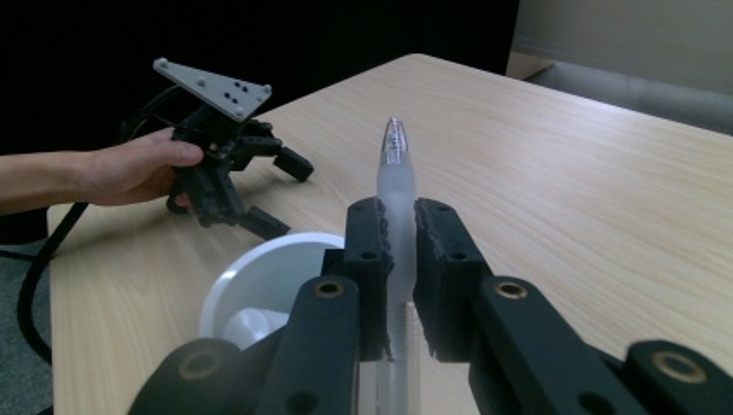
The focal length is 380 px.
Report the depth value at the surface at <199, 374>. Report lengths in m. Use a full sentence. The distance between the lens and the surface at <199, 374> is 0.054 meters.
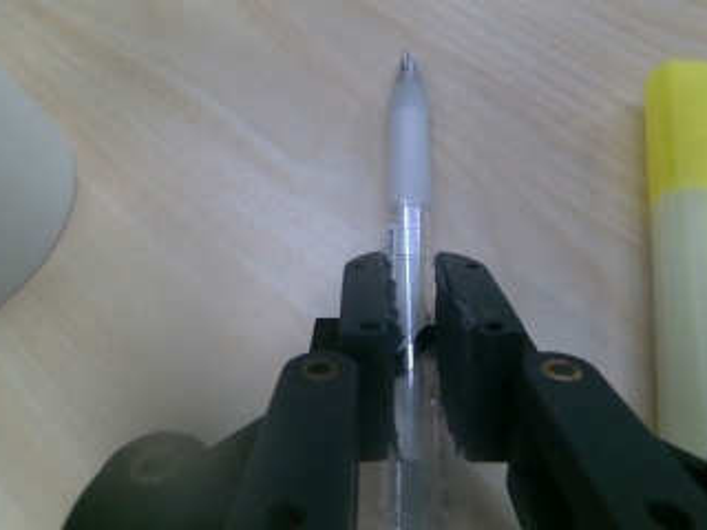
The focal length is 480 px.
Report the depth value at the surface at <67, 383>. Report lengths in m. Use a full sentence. The distance between the lens and the surface at <67, 383> is 0.117 meters.
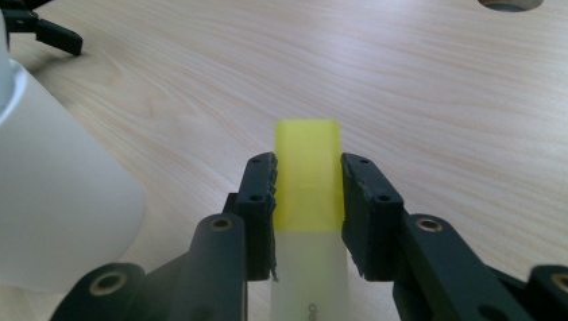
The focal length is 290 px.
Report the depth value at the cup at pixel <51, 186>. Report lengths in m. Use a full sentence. The distance between the lens and the cup at pixel <51, 186> is 0.124 meters.
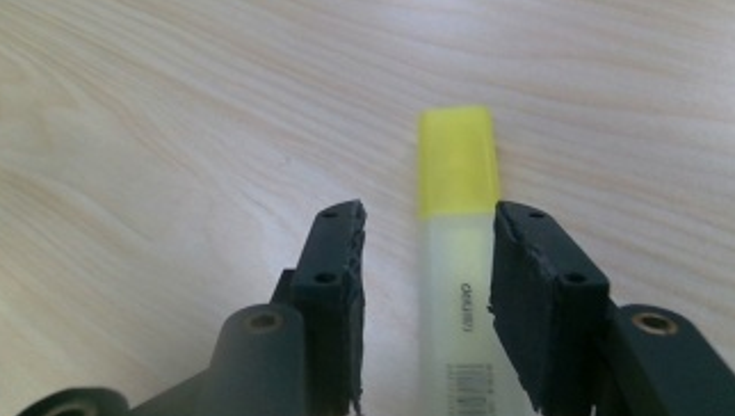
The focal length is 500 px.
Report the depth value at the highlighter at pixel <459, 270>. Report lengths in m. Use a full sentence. The distance between the lens and the highlighter at pixel <459, 270> is 0.129 meters.
